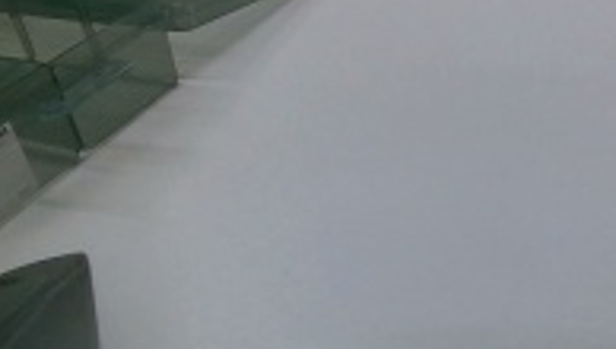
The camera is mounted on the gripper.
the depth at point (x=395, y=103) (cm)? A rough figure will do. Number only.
28
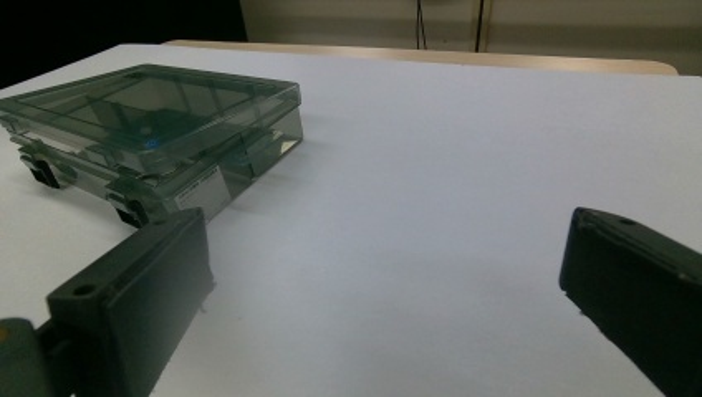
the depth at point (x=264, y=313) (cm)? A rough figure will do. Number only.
18
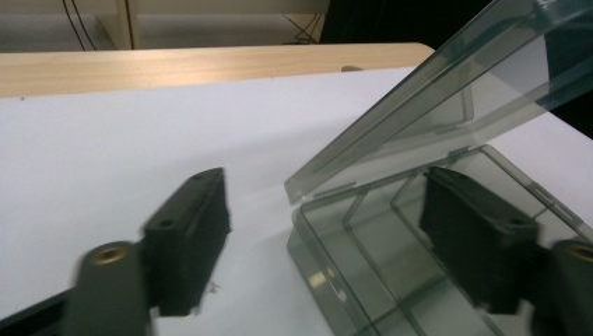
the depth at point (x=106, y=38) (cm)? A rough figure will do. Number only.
127
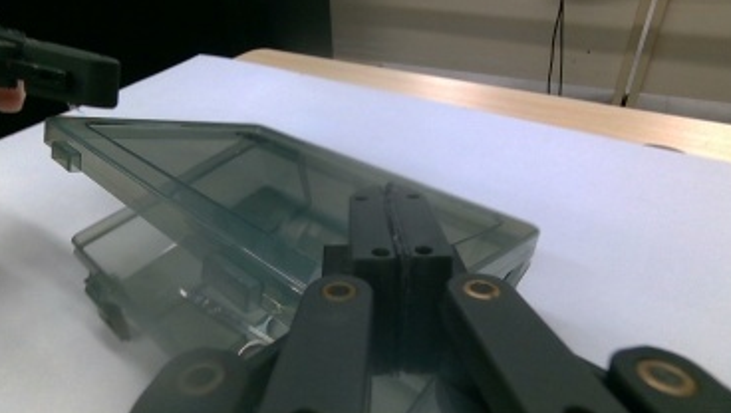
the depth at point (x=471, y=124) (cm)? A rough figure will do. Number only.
37
